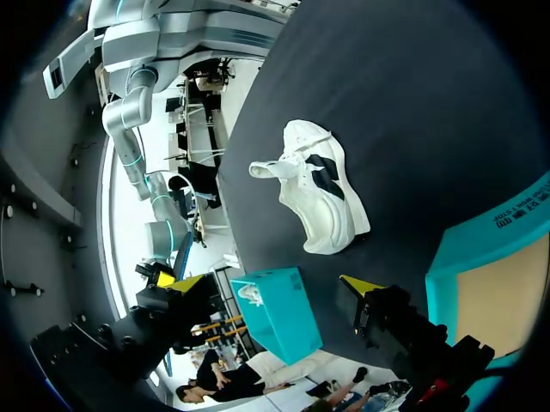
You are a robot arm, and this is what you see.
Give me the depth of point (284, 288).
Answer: 19.0 inches.
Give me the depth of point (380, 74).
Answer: 8.0 inches.
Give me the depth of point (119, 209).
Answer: 100.0 inches.
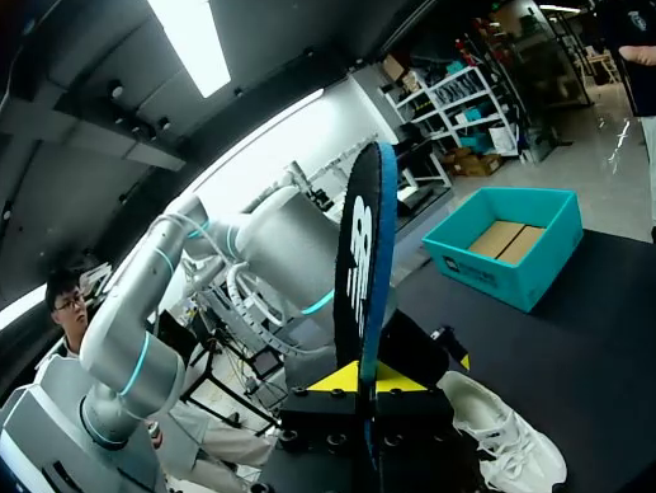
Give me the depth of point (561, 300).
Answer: 15.8 inches.
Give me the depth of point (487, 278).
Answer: 21.1 inches.
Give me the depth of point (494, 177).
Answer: 112.8 inches.
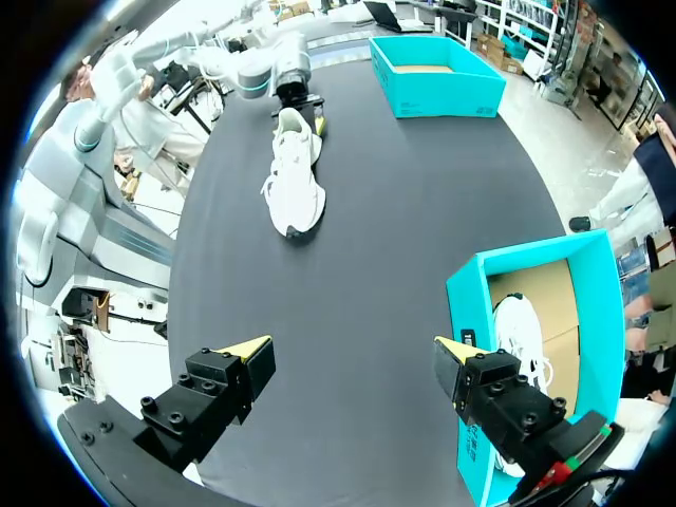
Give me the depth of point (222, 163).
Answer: 21.2 inches.
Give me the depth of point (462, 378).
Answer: 3.0 inches.
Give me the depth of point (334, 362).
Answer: 13.2 inches.
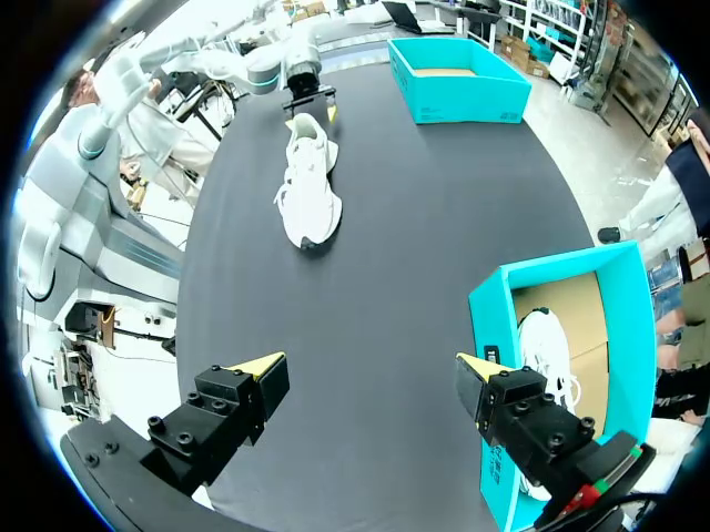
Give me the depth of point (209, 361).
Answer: 15.0 inches.
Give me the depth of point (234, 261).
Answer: 17.3 inches.
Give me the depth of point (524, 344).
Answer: 10.2 inches.
